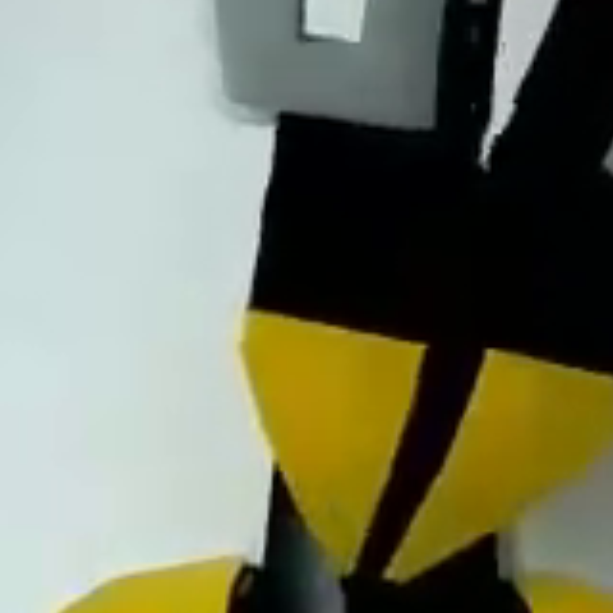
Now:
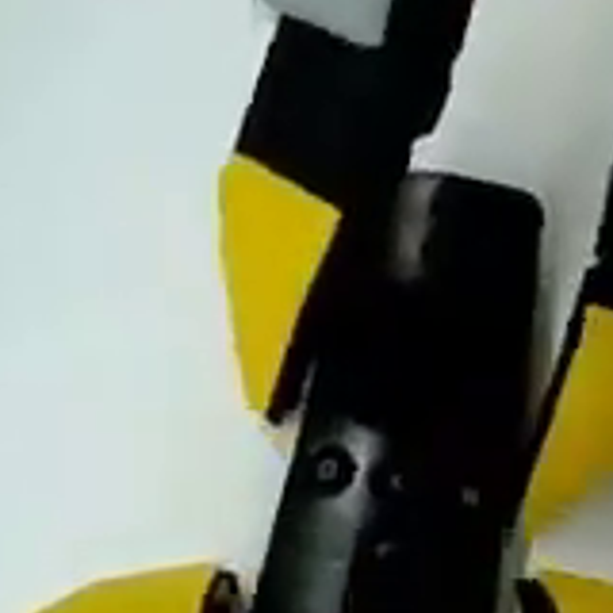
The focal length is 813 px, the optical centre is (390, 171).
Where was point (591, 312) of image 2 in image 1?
moved
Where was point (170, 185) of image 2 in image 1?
[122, 211]
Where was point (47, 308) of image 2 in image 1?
[16, 339]
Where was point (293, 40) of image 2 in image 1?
moved
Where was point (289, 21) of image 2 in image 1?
moved
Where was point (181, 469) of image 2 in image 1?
[172, 475]
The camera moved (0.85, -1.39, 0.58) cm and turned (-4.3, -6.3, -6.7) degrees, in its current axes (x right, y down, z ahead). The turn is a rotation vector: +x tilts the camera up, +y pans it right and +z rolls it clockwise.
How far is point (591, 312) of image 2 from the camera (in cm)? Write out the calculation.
In image 1: it moved, so can't triangulate
Depth by eye ≈ 11.3 cm
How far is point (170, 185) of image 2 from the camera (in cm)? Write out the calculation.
In image 1: (122, 211)
Lens distortion: too large to triangulate
Depth by eye ≈ 18.0 cm
